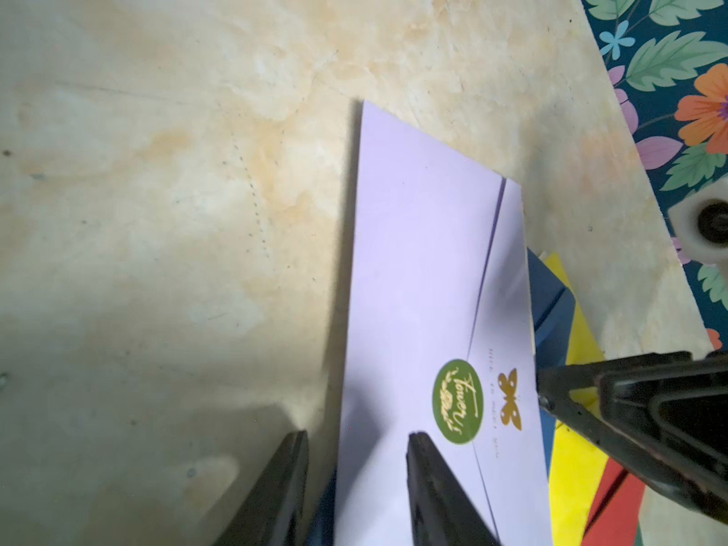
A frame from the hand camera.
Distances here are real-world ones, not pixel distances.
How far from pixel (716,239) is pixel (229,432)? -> 19.4 cm.
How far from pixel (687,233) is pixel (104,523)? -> 21.9 cm.
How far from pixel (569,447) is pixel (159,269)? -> 19.8 cm.
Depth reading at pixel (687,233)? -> 13.2 cm.
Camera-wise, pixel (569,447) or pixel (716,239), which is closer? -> Pixel (716,239).
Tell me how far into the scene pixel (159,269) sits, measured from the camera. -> 8.1 cm.
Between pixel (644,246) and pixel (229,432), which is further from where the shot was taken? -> Pixel (644,246).
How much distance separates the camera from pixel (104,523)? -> 6.8 cm.
